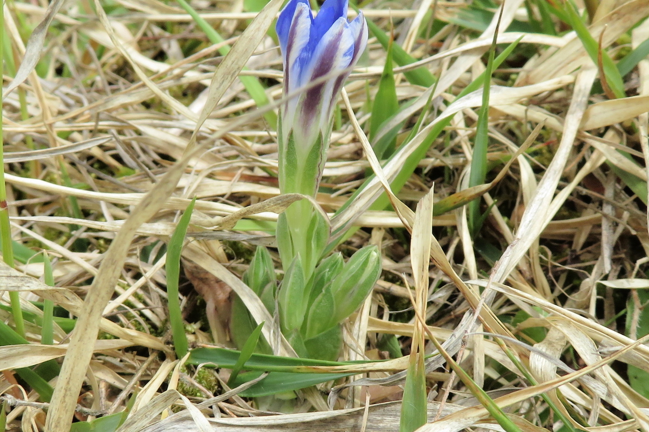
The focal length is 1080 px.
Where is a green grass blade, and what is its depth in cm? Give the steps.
Location: (175, 281)
Endpoints: (177, 355), (189, 202)
Size in the image = √((189 - 177)² + (355 - 202)²) = 153 px
True size ≈ 1.8 cm
Depth = focal length × true size / size in the image = 1080 × 1.8 / 153 = 12.7 cm
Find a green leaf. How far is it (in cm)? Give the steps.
Location: (260, 361)
Endpoints: (189, 355), (366, 362)
Size in the image = √((366 - 189)² + (362 - 355)²) = 177 px
True size ≈ 2.0 cm
Depth = focal length × true size / size in the image = 1080 × 2.0 / 177 = 12.2 cm
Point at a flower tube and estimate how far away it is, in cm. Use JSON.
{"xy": [312, 111], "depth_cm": 11.7}
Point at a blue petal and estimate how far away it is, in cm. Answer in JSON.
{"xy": [288, 16], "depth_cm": 11.3}
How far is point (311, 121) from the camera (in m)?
0.118
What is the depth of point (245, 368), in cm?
12.6
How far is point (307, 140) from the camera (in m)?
0.119
